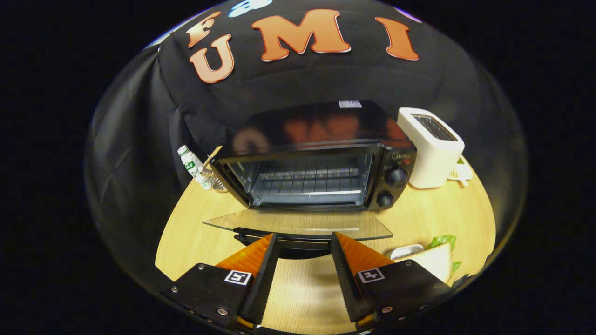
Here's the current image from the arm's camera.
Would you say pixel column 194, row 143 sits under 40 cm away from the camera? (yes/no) No
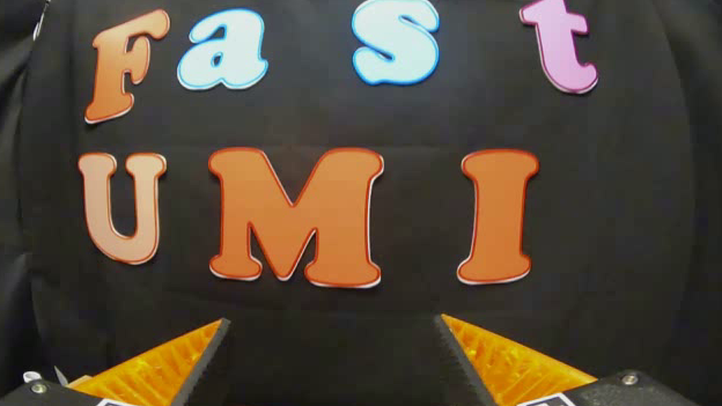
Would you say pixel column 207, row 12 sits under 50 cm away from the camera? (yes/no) No
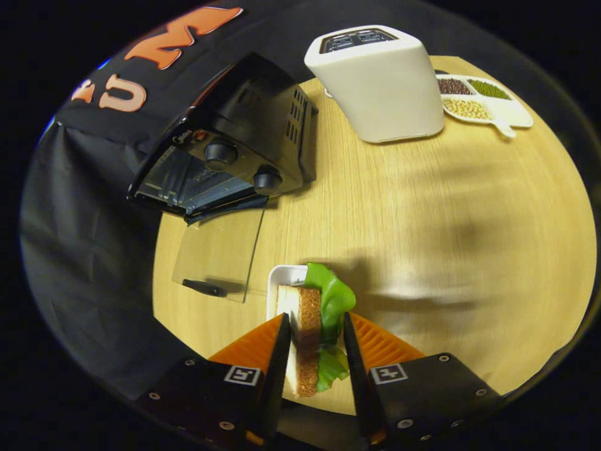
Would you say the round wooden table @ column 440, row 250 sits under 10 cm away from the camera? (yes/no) No
